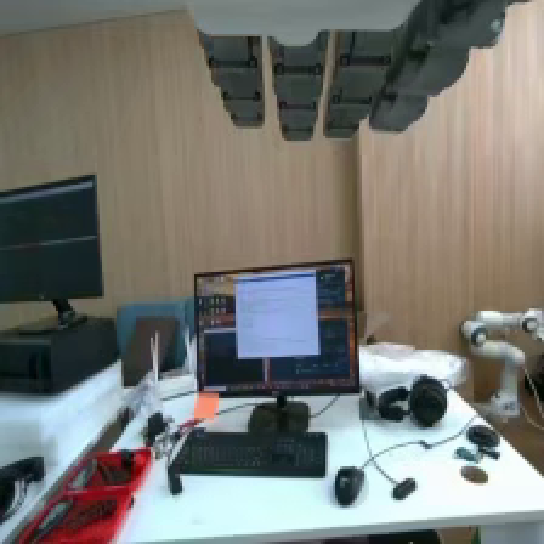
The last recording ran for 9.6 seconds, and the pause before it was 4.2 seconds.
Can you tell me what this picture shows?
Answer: It shows a white desk with a lit monitor, a keyboard, a mouse, headphones and a red container of tools, with a wood-panelled wall behind and a white robot arm off to the right.
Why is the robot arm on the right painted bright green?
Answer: The robot arm on the right is actually white, not green.
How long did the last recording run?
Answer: The last recording ran for 9.6 seconds.
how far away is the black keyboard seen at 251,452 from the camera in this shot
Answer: roughly 0.95 metres
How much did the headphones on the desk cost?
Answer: Can't tell from the photo.
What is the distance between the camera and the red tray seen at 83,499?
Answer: roughly 0.83 metres
